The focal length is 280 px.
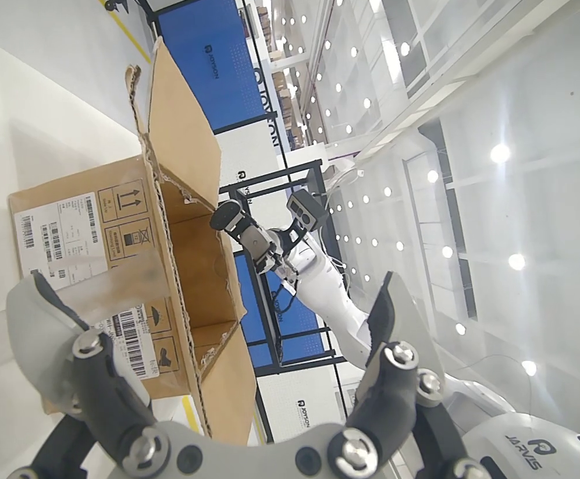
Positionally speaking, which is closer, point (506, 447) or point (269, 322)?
point (506, 447)

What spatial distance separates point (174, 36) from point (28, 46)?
2.555 meters

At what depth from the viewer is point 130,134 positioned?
23.08 inches

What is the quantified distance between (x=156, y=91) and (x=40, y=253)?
0.201 metres

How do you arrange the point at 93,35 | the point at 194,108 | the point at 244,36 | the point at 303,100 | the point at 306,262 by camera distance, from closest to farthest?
1. the point at 194,108
2. the point at 306,262
3. the point at 93,35
4. the point at 244,36
5. the point at 303,100

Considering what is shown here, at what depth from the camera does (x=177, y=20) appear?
10.428 feet

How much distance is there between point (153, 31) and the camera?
3.177 metres

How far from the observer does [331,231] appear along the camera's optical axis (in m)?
1.113

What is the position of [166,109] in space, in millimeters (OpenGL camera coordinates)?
(-131, 139, -290)

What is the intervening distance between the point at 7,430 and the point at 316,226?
0.443 metres

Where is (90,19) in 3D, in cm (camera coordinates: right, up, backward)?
(-135.5, 152.8, -176.1)

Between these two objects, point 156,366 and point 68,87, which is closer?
point 156,366

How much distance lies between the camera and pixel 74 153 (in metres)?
0.377

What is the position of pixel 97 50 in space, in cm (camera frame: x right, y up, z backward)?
(-129.9, 130.1, -176.7)

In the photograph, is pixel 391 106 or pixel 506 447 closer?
pixel 506 447

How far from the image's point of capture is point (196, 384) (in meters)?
0.221

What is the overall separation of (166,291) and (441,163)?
520.2 centimetres

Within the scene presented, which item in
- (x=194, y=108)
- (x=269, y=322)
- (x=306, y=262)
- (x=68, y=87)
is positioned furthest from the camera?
(x=68, y=87)

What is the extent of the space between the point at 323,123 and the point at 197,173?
6.936 metres

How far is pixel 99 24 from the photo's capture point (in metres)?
1.884

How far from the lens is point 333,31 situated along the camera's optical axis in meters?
5.684

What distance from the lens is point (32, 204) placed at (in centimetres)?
25.0

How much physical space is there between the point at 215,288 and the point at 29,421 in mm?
353
